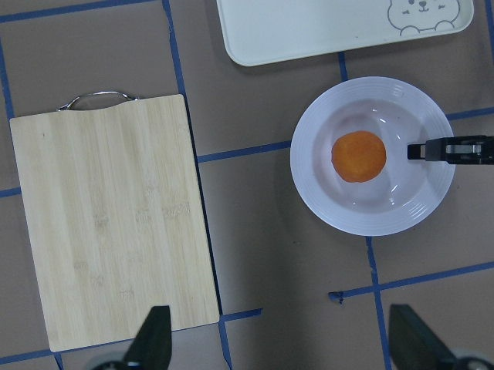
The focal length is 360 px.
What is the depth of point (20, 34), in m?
0.502
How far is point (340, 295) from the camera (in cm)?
54.2
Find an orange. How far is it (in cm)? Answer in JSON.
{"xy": [359, 152], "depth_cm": 49.0}
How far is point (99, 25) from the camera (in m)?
0.509
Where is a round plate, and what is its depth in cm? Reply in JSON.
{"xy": [381, 105], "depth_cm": 51.2}
